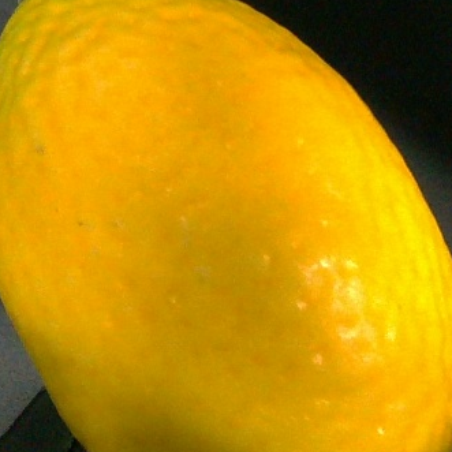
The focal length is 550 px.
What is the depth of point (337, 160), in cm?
6.1
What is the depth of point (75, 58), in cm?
6.3
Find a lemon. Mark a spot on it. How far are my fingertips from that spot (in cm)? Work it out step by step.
Where the fingertips would meet: at (253, 317), depth ~ 10.0 cm
Lemon: at (224, 257), depth ~ 5.6 cm
Ahead = object depth - fingertip depth = 5.6 - 10.0 = -4.4 cm
Right of the fingertips ~ -0.6 cm
Down from the fingertips ~ -1.6 cm
Straight-line distance = sqrt(ahead**2 + right**2 + down**2) = sqrt((-4.4)**2 + (-0.6)**2 + (-1.6)**2) = 4.7 cm
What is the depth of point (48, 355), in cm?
6.3
